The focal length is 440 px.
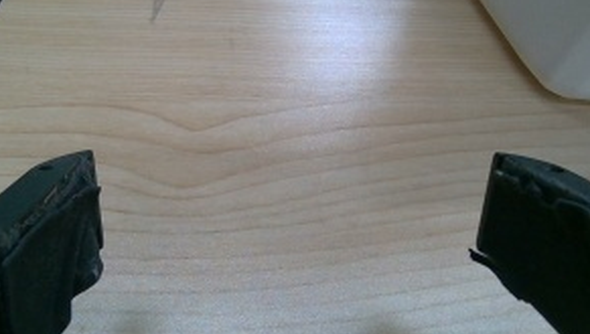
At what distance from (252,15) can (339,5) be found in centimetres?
4.5

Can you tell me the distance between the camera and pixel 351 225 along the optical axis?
0.14 meters

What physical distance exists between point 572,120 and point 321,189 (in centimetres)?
10.8

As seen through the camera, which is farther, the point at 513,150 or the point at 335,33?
the point at 335,33

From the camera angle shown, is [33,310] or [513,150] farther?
[513,150]

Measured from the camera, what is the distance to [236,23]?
197mm

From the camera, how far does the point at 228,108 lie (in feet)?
0.53

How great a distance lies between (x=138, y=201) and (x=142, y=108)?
4.1cm

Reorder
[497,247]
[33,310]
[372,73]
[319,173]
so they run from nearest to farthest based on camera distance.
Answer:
[33,310] → [497,247] → [319,173] → [372,73]

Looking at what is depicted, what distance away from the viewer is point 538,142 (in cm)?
17.1

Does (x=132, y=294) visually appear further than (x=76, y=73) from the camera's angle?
No

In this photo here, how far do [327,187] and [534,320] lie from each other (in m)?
0.07

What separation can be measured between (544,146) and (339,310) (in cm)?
10.4

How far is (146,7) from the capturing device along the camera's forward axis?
19.7 centimetres

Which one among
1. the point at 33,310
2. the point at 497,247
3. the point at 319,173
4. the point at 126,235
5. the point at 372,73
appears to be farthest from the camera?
the point at 372,73

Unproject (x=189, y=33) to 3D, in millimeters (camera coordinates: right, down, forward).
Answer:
(-46, -59, 188)

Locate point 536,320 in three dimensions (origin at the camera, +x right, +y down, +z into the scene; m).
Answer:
(0.064, 0.041, 0.125)

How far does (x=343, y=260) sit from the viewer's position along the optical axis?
0.420 ft

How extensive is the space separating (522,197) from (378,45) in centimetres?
12.7

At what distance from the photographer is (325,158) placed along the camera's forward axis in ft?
0.50

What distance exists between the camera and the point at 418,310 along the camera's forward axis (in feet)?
0.40

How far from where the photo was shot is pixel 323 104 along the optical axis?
0.557 ft

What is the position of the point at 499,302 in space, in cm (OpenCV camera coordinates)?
(5.5, 3.7, 12.7)
